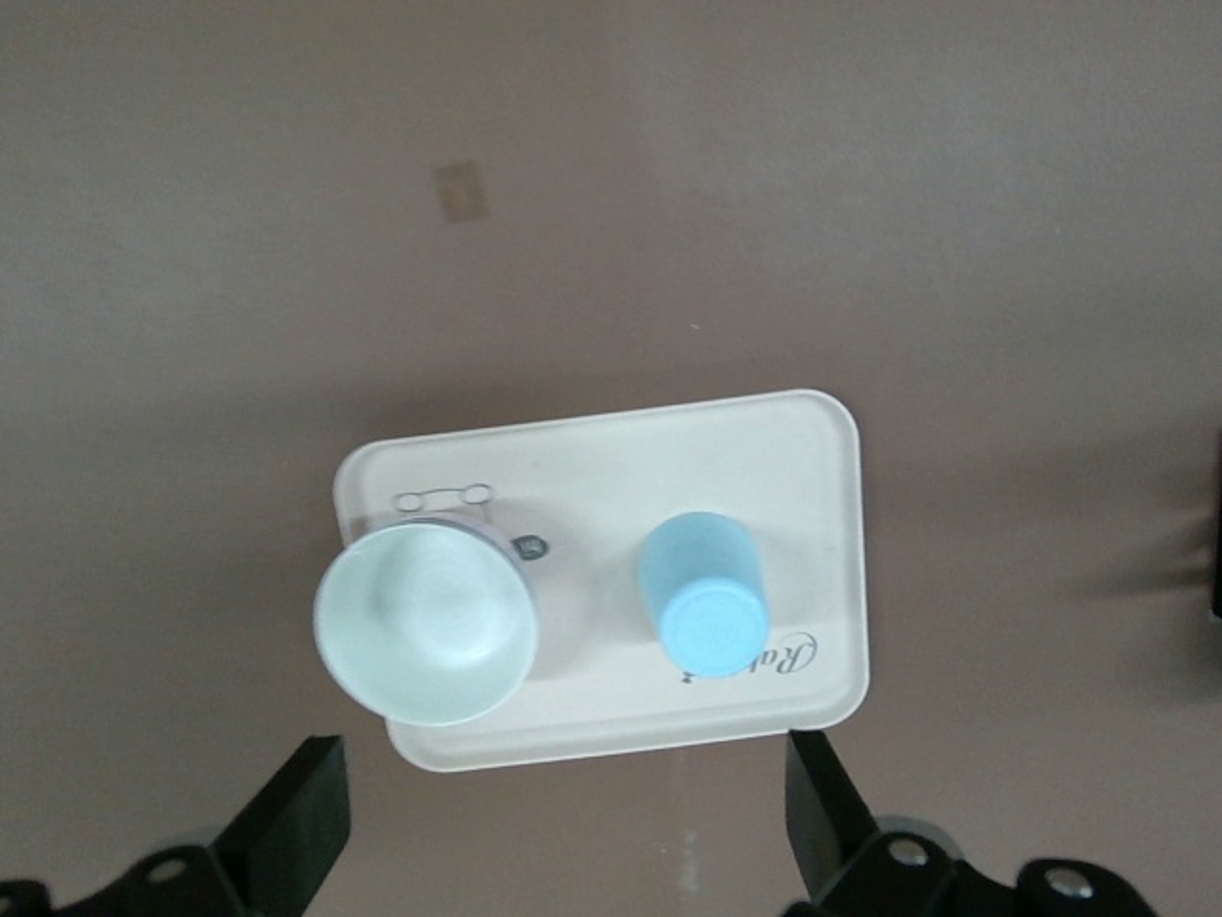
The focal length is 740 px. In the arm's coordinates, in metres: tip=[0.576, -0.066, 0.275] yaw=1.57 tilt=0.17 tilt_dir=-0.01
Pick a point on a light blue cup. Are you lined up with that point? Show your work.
Light blue cup: at (703, 593)
Spot straight below the gripper: (599, 449)
Offset right in the picture ≈ 0.052 m
Offset up in the picture ≈ -0.053 m
Picture right, in the arm's axes = (cos(yaw), sin(yaw)) = (cos(1.57), sin(1.57)) = (0.001, 1.000)
Picture up, in the arm's axes = (-sin(yaw), cos(yaw)) = (-1.000, 0.001)
Move = offset right * picture right + offset up * picture up = 0.052 * (0.001, 1.000) + (-0.053) * (-1.000, 0.001) = (0.053, 0.052) m
Goal = tip + move = (0.576, -0.066) + (0.053, 0.052) = (0.629, -0.014) m
Length of the move = sqrt(0.053^2 + 0.052^2) = 0.074 m
Lined up (within 0.02 m)? 0.074 >= 0.02, so no
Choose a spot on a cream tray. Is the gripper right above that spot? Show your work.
Cream tray: at (573, 459)
Spot straight below the gripper: (599, 449)
Offset right in the picture ≈ -0.015 m
Offset up in the picture ≈ -0.006 m
Picture right, in the arm's axes = (cos(yaw), sin(yaw)) = (cos(1.57), sin(1.57)) = (0.001, 1.000)
Picture up, in the arm's axes = (-sin(yaw), cos(yaw)) = (-1.000, 0.001)
Move = offset right * picture right + offset up * picture up = -0.015 * (0.001, 1.000) + (-0.006) * (-1.000, 0.001) = (0.006, -0.015) m
Goal = tip + move = (0.576, -0.066) + (0.006, -0.015) = (0.582, -0.081) m
Length of the move = sqrt(0.006^2 + (-0.015)^2) = 0.016 m
Lined up (within 0.02 m)? 0.016 < 0.02, so yes
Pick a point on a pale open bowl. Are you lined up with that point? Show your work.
Pale open bowl: at (424, 623)
Spot straight below the gripper: (599, 449)
Offset right in the picture ≈ -0.106 m
Offset up in the picture ≈ -0.100 m
Picture right, in the arm's axes = (cos(yaw), sin(yaw)) = (cos(1.57), sin(1.57)) = (0.001, 1.000)
Picture up, in the arm's axes = (-sin(yaw), cos(yaw)) = (-1.000, 0.001)
Move = offset right * picture right + offset up * picture up = -0.106 * (0.001, 1.000) + (-0.100) * (-1.000, 0.001) = (0.100, -0.106) m
Goal = tip + move = (0.576, -0.066) + (0.100, -0.106) = (0.676, -0.172) m
Length of the move = sqrt(0.100^2 + (-0.106)^2) = 0.146 m
Lined up (within 0.02 m)? 0.146 >= 0.02, so no
